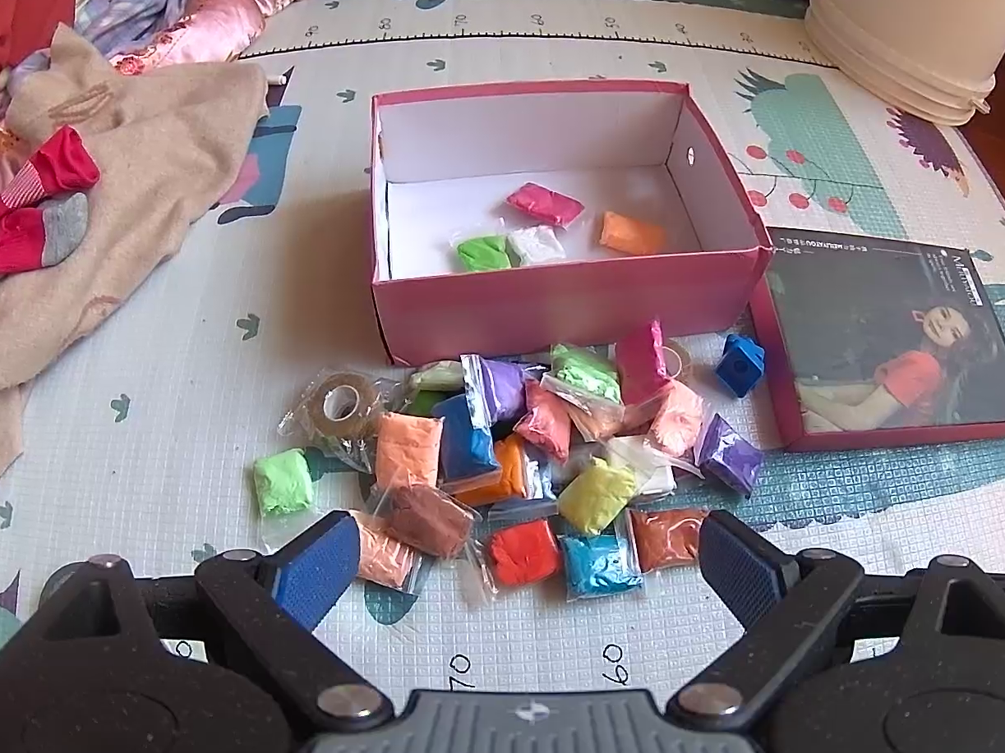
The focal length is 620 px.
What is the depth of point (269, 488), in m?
0.400
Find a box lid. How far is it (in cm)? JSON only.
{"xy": [896, 335], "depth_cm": 47.4}
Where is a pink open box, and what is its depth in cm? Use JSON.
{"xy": [560, 310], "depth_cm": 43.0}
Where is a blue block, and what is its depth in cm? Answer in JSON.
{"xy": [740, 364], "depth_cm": 45.3}
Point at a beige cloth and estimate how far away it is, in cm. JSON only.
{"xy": [99, 212], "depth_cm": 43.5}
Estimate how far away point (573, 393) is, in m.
0.411
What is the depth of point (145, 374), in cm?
45.1
